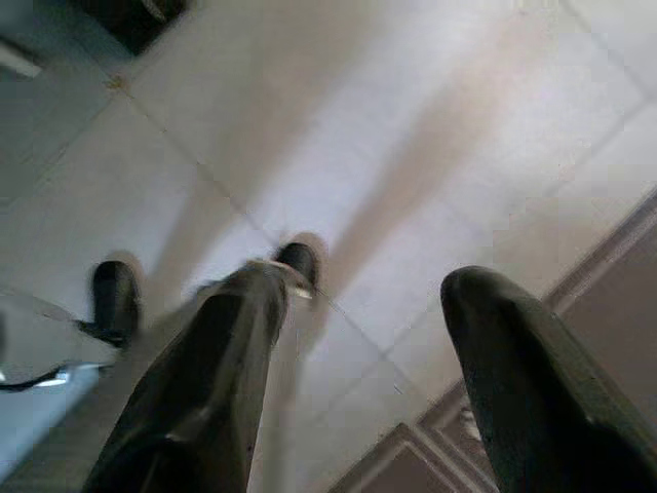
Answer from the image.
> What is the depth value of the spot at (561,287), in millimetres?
Depth: 656 mm.
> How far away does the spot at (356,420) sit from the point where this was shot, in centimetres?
I'd say 67.9 cm.
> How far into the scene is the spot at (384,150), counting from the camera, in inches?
Approximately 24.9 in.
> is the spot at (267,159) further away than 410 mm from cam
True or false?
true
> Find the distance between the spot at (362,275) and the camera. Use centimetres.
It's roughly 65.3 cm from the lens.
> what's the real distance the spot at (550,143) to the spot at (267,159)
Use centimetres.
Close to 43.8 cm.
